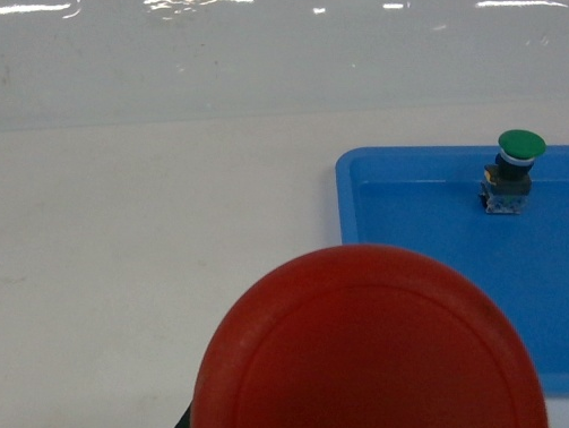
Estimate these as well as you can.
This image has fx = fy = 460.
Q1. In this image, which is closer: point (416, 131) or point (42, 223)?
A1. Point (42, 223)

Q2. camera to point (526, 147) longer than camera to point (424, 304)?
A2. Yes

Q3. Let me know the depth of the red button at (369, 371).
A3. Roughly 2.8 inches

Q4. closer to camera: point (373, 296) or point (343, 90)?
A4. Point (373, 296)

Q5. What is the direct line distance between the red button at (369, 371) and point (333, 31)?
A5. Roughly 21.9 inches

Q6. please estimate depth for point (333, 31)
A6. Roughly 22.3 inches

